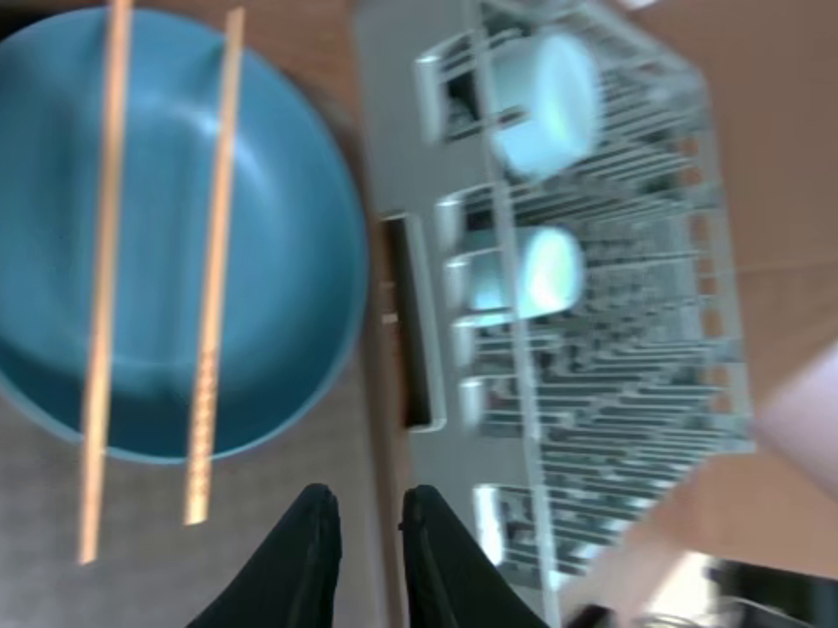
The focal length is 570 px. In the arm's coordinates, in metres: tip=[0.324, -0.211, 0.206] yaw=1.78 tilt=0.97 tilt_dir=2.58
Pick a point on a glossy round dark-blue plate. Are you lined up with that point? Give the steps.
Glossy round dark-blue plate: pixel (11, 168)
Where the gripper would land, going straight down: (15, 449)
Gap right in the image ~ -0.016 m
Gap up in the image ~ 0.118 m
Image right, in the arm's axes = (cos(yaw), sin(yaw)) = (cos(1.78), sin(1.78)) = (-0.208, 0.978)
Image up, in the arm's axes = (-sin(yaw), cos(yaw)) = (-0.978, -0.208)
Move = gap right * image right + gap up * image up = -0.016 * (-0.208, 0.978) + 0.118 * (-0.978, -0.208) = (-0.112, -0.040) m
New position = tip + move = (0.324, -0.211) + (-0.112, -0.040) = (0.212, -0.251) m
Distance to move = sqrt((-0.112)**2 + (-0.040)**2) = 0.119 m
Lined up (within 0.02 m)? 0.119 >= 0.02, so no
